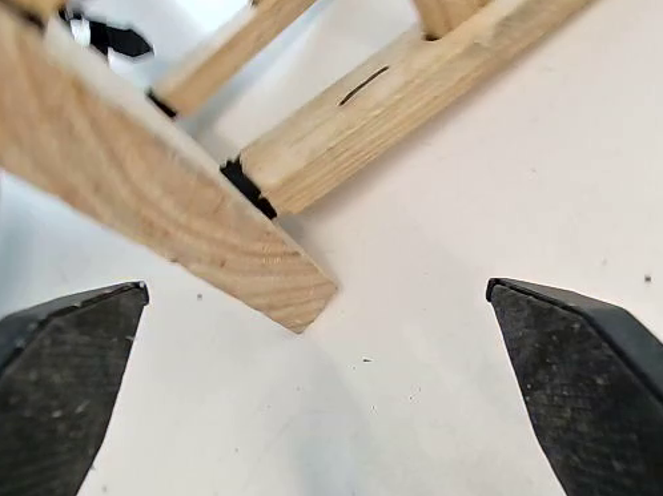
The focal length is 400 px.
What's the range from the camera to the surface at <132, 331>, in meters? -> Estimated at 0.088 m.
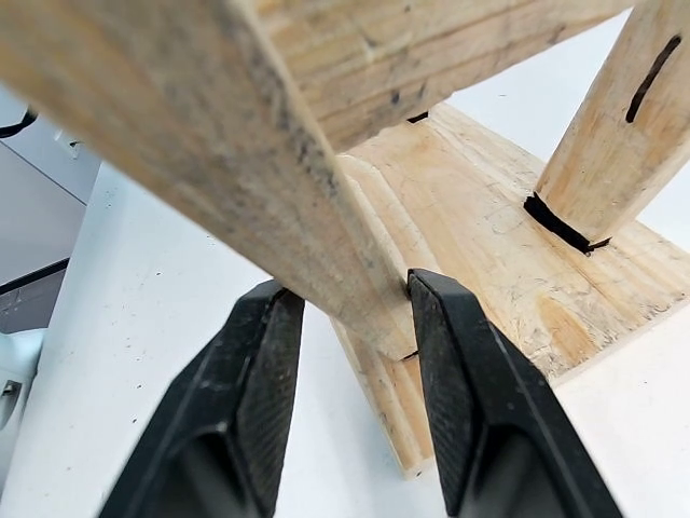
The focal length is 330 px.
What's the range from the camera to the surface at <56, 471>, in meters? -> Estimated at 0.170 m.
